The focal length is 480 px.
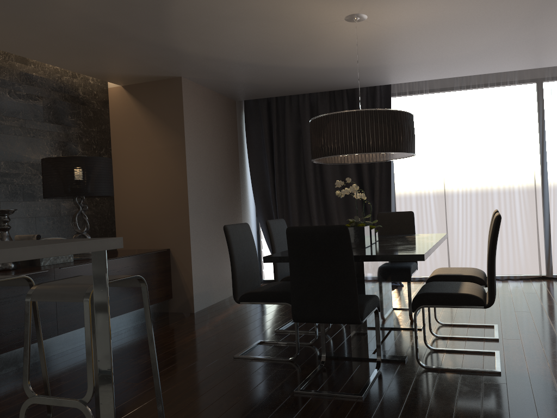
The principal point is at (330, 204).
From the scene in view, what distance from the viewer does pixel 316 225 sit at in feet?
20.5

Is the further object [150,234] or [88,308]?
[150,234]

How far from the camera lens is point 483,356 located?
322 centimetres

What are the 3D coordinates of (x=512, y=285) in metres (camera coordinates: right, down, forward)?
(2.14, 0.96, 5.66)

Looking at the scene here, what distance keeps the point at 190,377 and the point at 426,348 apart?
164cm

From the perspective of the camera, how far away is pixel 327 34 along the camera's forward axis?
401 cm

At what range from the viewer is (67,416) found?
2.61 metres

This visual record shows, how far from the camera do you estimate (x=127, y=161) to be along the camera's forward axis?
529 cm

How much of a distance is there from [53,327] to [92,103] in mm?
2498

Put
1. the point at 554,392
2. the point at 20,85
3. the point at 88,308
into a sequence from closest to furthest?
the point at 88,308
the point at 554,392
the point at 20,85

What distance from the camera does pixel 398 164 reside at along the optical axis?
6300 millimetres

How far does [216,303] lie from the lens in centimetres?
548

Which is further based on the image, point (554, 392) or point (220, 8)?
point (220, 8)

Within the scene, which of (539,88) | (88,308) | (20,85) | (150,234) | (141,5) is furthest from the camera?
(539,88)

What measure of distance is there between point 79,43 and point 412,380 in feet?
11.9

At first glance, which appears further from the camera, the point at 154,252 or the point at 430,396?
the point at 154,252

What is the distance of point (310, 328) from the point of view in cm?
418

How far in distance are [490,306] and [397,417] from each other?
3.06 feet

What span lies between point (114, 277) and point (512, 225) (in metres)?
5.02

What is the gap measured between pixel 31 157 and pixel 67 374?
7.14ft

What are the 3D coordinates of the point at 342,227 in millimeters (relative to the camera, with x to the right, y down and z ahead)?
(61, 128, 2598)

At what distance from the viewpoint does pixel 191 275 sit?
506 cm

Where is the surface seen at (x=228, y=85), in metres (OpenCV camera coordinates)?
(-1.19, -1.37, 5.53)
